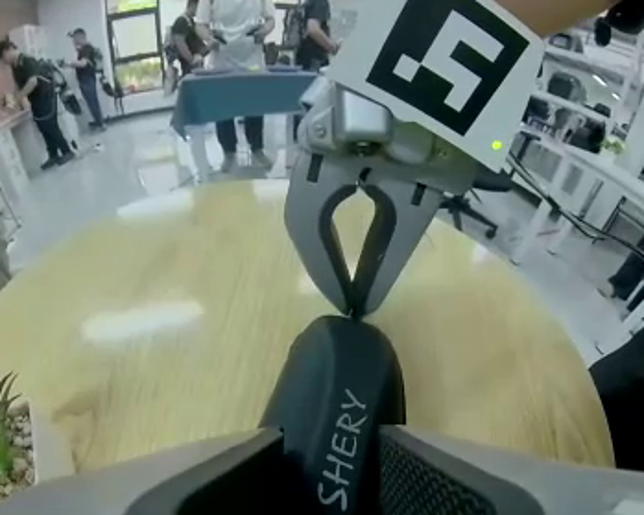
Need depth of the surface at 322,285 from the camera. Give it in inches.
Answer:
7.4 inches
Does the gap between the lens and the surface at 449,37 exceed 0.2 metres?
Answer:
No
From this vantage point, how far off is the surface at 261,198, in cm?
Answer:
37.5 centimetres
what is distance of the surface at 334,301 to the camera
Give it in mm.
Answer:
193 millimetres
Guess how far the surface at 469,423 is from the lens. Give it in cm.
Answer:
15.6 centimetres
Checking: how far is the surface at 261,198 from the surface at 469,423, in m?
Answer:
0.345 metres
